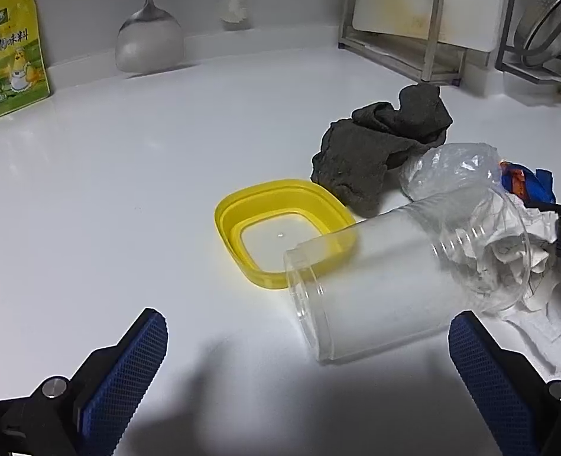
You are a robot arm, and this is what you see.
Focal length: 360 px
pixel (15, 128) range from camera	0.351 m
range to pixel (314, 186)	0.223 m
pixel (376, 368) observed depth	0.152 m
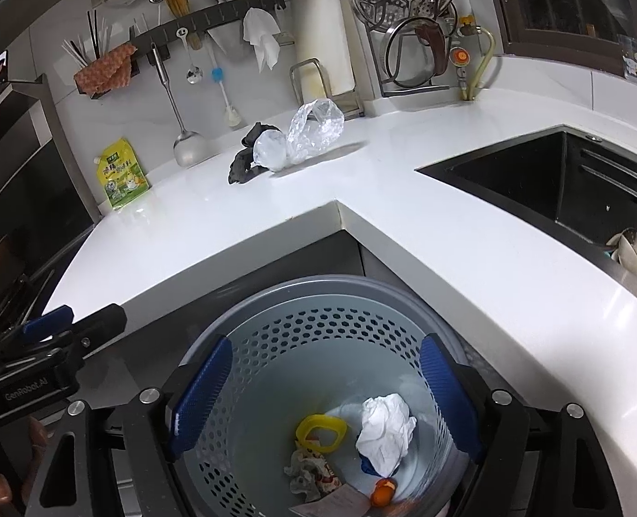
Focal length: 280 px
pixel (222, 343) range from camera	0.106 m
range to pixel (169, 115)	0.626 m
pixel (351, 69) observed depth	0.472 m
